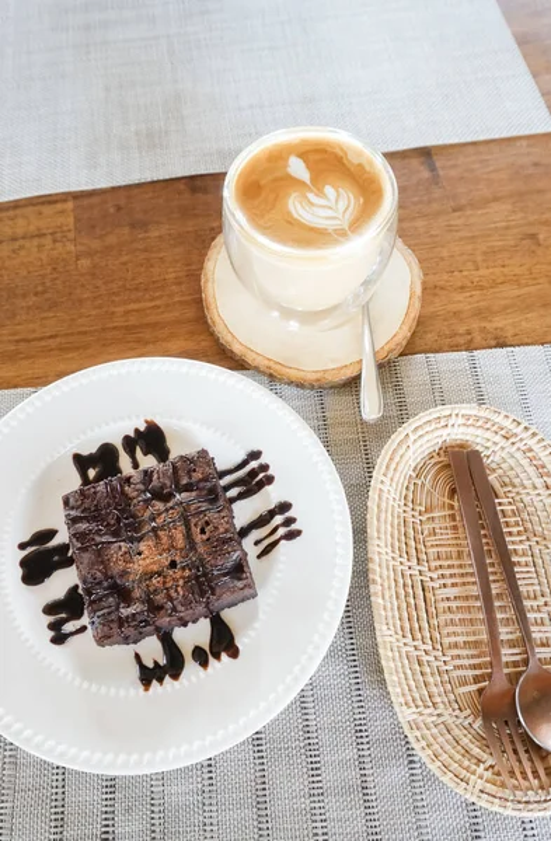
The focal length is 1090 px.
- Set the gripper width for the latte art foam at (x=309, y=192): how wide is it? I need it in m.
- About 0.074 meters, judging by the image.
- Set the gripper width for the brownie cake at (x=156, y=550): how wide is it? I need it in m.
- About 0.081 meters, judging by the image.
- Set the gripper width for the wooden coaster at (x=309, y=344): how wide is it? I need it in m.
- About 0.108 meters, judging by the image.
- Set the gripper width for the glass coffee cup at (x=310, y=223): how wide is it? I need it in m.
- About 0.086 meters, judging by the image.
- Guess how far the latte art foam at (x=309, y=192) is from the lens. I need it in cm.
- Estimated at 53.8 centimeters.
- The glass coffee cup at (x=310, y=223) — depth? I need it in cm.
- It's about 53.1 centimeters away.
